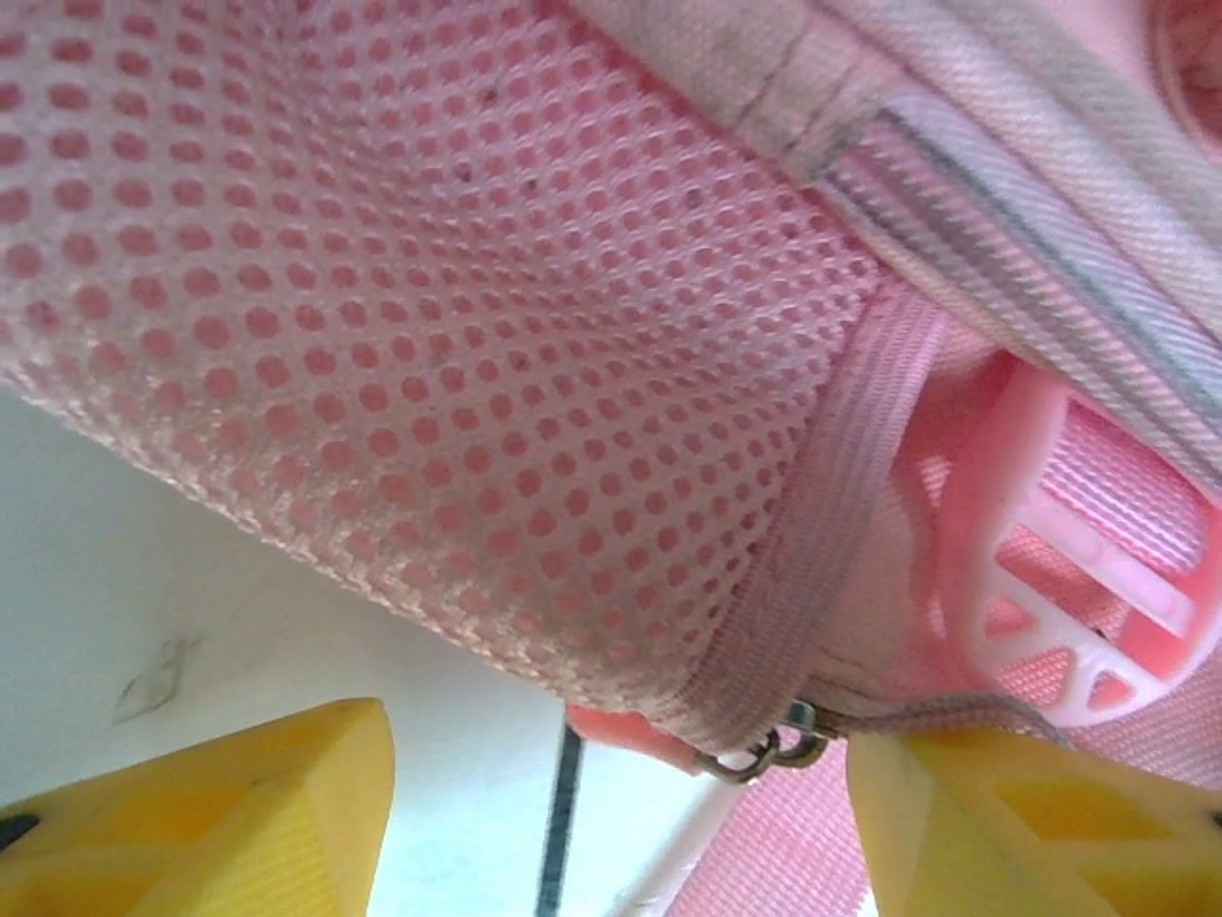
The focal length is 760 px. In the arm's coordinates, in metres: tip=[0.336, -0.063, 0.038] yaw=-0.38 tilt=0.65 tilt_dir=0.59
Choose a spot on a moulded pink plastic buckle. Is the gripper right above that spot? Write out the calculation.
Moulded pink plastic buckle: pixel (1070, 575)
Going straight down, the gripper lands at: (618, 738)
Error right in the picture ≈ 0.048 m
Error up in the picture ≈ 0.021 m
Picture right, in the arm's axes = (cos(yaw), sin(yaw)) = (cos(-0.38), sin(-0.38)) = (0.929, -0.371)
Picture up, in the arm's axes = (-sin(yaw), cos(yaw)) = (0.371, 0.929)
Move = error right · picture right + error up · picture up = 0.048 · (0.929, -0.371) + 0.021 · (0.371, 0.929) = (0.052, 0.002) m
New position = tip + move = (0.336, -0.063) + (0.052, 0.002) = (0.388, -0.061) m
Length of the move = √(0.052² + 0.002²) = 0.052 m
Lined up (within 0.02 m)? 0.052 ≥ 0.02, so no
